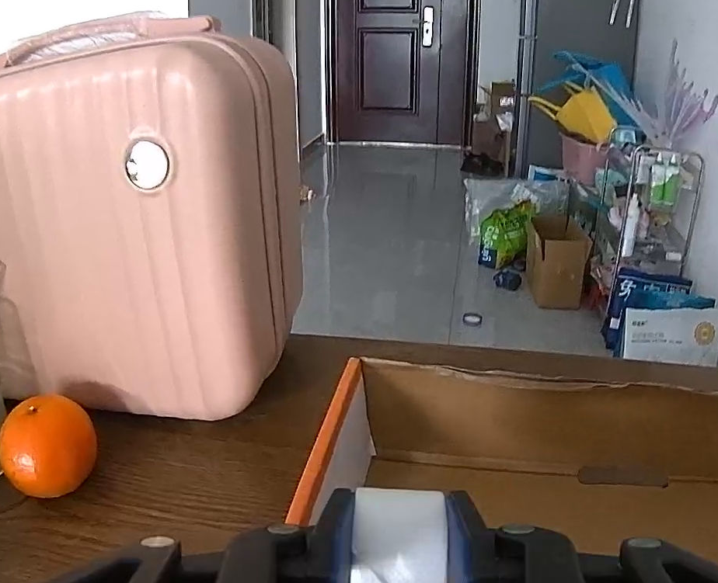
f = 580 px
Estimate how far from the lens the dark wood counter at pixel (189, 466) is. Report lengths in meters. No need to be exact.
~0.33 m

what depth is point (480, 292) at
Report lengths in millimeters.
~2268 mm

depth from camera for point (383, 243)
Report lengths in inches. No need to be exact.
~110 in

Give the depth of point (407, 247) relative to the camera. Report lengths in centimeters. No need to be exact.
~273 cm

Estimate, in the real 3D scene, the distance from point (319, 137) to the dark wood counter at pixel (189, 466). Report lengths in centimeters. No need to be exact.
~447 cm

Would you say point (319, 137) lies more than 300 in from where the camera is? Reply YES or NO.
NO

